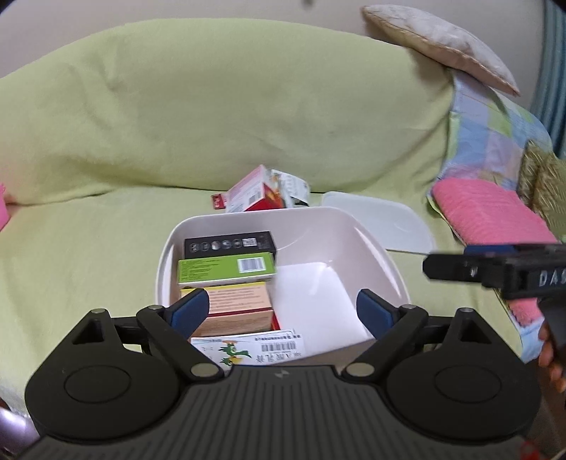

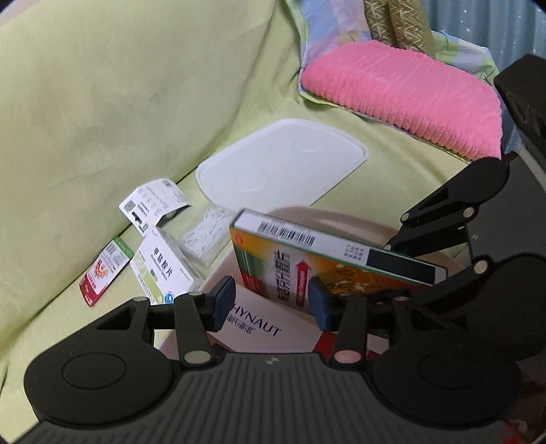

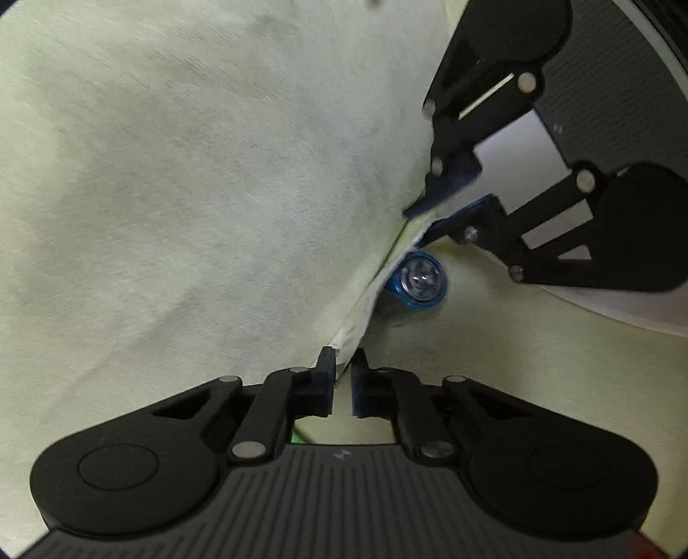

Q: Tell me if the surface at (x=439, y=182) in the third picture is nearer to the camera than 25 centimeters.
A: Yes
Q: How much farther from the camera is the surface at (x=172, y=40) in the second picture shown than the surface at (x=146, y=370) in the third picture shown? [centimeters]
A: 15.9 centimeters
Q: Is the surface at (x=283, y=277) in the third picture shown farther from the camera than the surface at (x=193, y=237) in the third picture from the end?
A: No
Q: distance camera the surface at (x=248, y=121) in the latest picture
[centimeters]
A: About 14.6 centimeters
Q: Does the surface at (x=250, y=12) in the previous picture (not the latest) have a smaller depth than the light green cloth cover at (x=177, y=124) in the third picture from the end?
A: Yes
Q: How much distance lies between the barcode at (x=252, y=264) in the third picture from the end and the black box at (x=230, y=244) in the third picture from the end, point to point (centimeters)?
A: About 4.6 centimeters
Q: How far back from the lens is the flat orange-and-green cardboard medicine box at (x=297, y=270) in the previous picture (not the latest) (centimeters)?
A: About 15.7 centimeters
